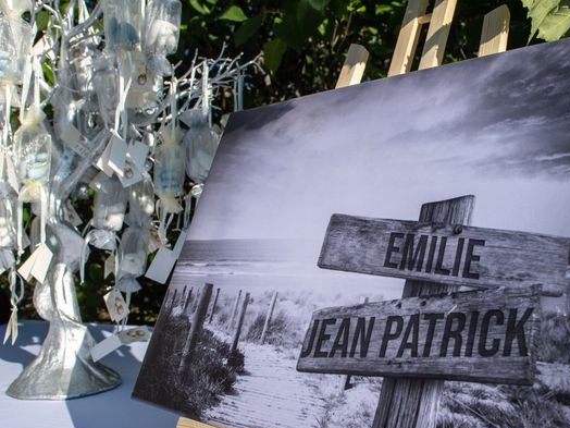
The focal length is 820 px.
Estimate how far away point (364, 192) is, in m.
0.513
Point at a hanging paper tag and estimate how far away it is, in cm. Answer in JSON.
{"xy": [119, 341], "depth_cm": 74.3}
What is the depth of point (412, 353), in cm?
45.4
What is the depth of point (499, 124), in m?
0.468
